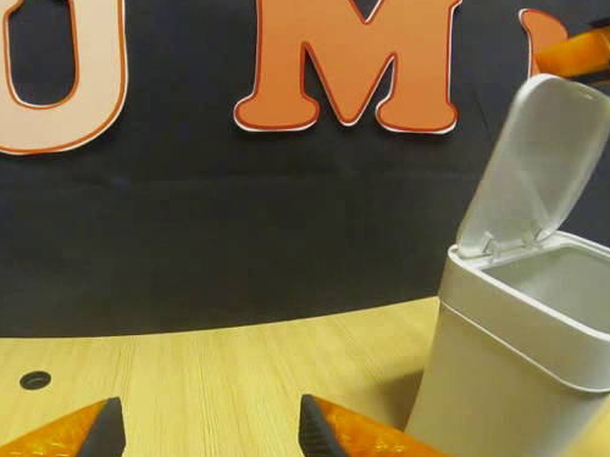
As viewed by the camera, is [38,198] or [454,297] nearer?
[454,297]

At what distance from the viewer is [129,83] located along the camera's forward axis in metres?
0.45

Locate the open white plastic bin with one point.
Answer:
(532, 363)

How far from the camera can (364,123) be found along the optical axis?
57.6cm

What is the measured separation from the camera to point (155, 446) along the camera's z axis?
38.2cm

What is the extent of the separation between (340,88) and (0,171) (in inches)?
20.37

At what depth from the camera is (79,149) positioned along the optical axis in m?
0.45

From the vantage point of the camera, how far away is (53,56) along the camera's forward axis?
1.281 feet

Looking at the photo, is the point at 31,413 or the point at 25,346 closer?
the point at 31,413

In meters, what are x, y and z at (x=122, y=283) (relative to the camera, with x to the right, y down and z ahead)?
(-0.274, 0.097, 0.542)

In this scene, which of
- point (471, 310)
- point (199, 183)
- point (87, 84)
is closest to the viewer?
point (471, 310)

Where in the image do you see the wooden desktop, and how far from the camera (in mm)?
(209,375), 527 mm

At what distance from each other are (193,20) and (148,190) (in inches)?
11.04

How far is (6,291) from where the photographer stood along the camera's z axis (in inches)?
18.95

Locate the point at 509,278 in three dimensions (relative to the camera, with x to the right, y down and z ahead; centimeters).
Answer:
(23.4, 6.0, 39.6)

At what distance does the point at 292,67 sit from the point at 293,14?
9.2 cm

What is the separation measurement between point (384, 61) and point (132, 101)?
0.38 meters

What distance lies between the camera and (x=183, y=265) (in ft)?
1.84

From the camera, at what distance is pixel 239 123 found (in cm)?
51.6
